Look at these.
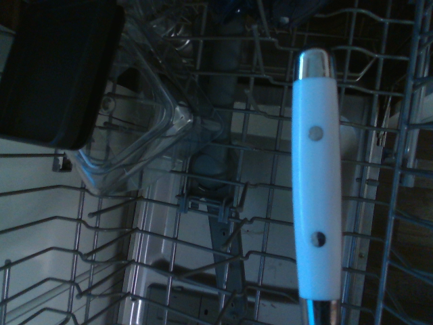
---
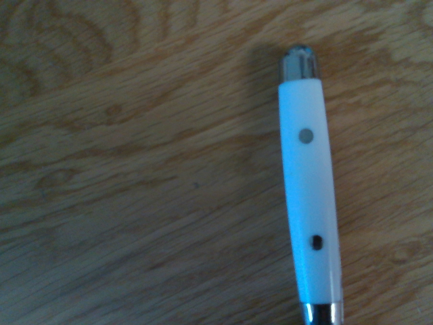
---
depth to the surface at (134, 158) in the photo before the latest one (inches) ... 12.3
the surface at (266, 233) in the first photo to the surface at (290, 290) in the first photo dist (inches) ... 16.2
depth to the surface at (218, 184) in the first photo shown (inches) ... 15.2
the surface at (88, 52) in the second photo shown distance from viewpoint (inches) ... 6.0
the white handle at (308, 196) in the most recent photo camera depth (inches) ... 5.4
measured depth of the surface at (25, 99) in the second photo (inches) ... 6.1
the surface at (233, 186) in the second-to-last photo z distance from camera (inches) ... 15.1
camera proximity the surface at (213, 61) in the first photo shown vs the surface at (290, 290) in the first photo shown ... surface at (213, 61) in the first photo shown
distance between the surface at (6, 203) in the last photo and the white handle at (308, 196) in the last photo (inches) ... 4.4
